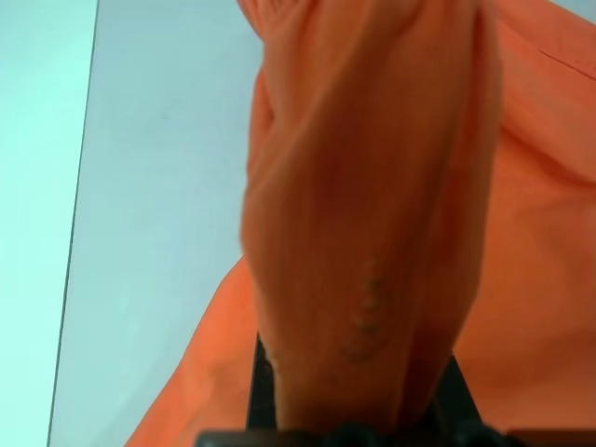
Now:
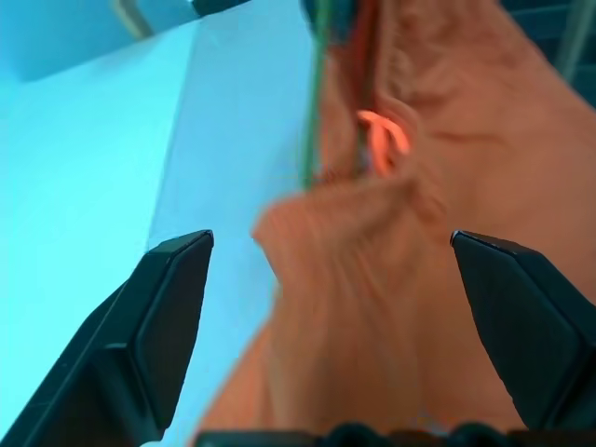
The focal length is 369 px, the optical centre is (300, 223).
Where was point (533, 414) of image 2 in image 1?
on the gripper
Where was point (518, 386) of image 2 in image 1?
on the gripper
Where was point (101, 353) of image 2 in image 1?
on the gripper
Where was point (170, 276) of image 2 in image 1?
on the gripper
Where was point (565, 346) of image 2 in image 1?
on the gripper
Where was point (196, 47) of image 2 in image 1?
out of view
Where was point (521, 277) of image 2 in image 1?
on the gripper
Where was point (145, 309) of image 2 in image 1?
on the gripper
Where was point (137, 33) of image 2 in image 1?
out of view
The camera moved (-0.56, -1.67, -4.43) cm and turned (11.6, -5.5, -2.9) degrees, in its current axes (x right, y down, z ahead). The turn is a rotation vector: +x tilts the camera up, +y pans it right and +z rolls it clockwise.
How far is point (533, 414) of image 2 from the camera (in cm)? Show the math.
Same point in image 1: it moves with the camera, so can't triangulate
Depth: about 7.1 cm
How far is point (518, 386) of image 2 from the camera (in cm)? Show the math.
Same point in image 1: it moves with the camera, so can't triangulate
Depth: about 7.6 cm
